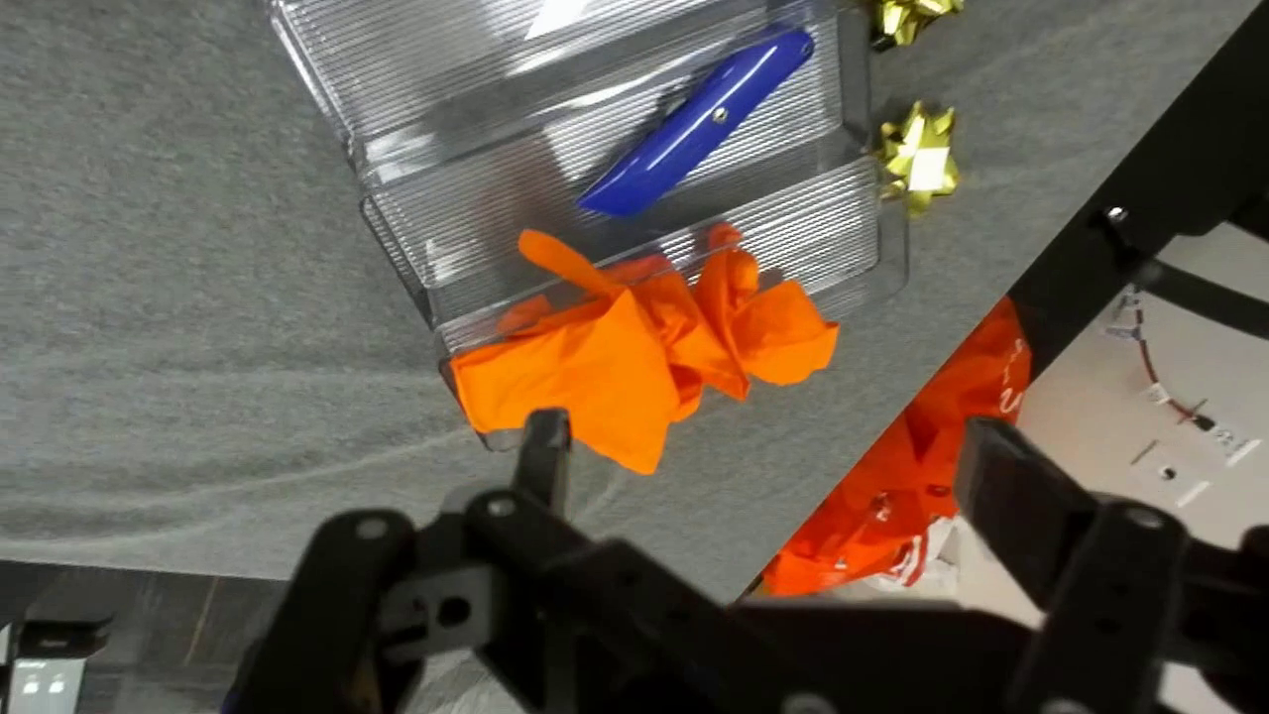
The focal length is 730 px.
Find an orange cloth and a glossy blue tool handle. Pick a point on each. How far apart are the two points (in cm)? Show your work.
Orange cloth: at (619, 358), depth ≈ 32.9 cm
Glossy blue tool handle: at (750, 72), depth ≈ 35.1 cm
Offset in the image plane ≈ 15.2 cm
Depth offset = 35.1 - 32.9 = 2.2 cm
Straight-line distance = √(offset in the image plane² + depth offset²) = √(15.2² + 2.2²) = 15.4 cm
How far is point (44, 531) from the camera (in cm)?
46.8
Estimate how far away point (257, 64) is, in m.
0.341
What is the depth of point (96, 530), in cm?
48.1
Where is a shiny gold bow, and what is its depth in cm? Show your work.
Location: (918, 162)
Edges: (914, 103), (923, 211)
Size in the image = √((923 - 914)² + (211 - 103)²) = 108 px
True size ≈ 6.4 cm
Distance from the camera = focal length × true size / size in the image = 730 × 6.4 / 108 = 43.3 cm
